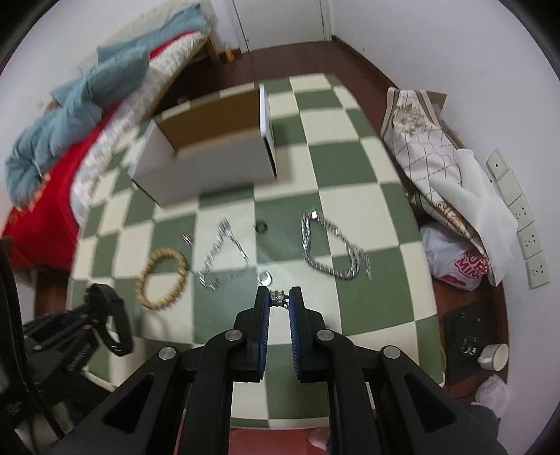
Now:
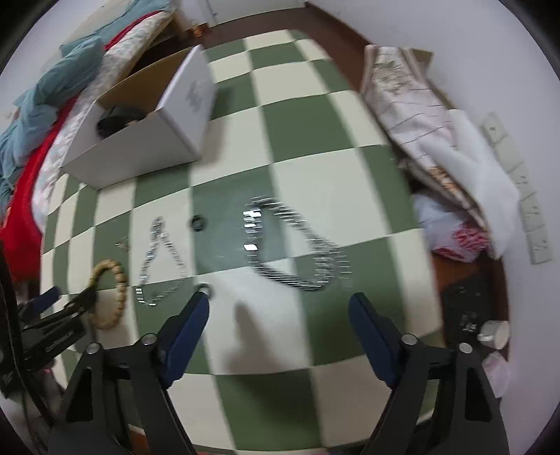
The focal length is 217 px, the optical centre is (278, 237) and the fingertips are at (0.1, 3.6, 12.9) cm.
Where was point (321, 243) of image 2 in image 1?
[352, 246]
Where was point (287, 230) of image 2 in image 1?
[329, 236]
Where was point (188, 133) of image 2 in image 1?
[272, 156]
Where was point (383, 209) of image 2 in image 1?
[394, 226]
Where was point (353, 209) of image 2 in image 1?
[374, 225]
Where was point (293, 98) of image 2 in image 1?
[333, 140]
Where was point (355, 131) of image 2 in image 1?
[376, 170]
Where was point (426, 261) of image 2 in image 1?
[427, 267]
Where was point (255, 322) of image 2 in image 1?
[305, 301]
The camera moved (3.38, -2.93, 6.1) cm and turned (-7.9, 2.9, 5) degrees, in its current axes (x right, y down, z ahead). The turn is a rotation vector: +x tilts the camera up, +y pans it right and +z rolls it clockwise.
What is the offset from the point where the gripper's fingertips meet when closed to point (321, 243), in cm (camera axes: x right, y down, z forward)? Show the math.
In image 1: (352, 246)
Lens distortion: small
Corrected for the turn = (352, 246) rotated by (7.9, -2.9, -5) degrees = (340, 210)
Parallax in y = 210 - 243 = -33 px
Pixels from centre = 210 - 237 = -27 px
Depth = (focal length * move down - pixels from centre * move ahead) / parallax = (217 * (-2.93) - (-27) * 6.1) / (-33) = (-635.81 - (-164.7)) / (-33) = -471.11 / (-33) = 14.3 cm
Right of the camera = (x - centre x) * depth / focal length = (321 - 278) * 14.3 / 217 = 2.8 cm
Down from the camera = (y - centre y) * depth / focal length = (243 - 237) * 14.3 / 217 = 0.4 cm
Offset = (right, down, depth) - fingertips = (2.8, 0.4, 14.3) - (0.1, 3.6, 12.9) = (2.7, -3.2, 1.4) cm
Between the fingers? no
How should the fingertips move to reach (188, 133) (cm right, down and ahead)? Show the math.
In image 1: (272, 156)
Lens distortion: too large to triangulate
Depth ~ 16.1 cm
Right of the camera ~ -7.9 cm
Down from the camera ~ -9.1 cm
Offset = (right, down, depth) - fingertips = (-7.9, -9.1, 16.1) - (0.1, 3.6, 12.9) = (-8.0, -12.7, 3.2) cm
Between the fingers? no
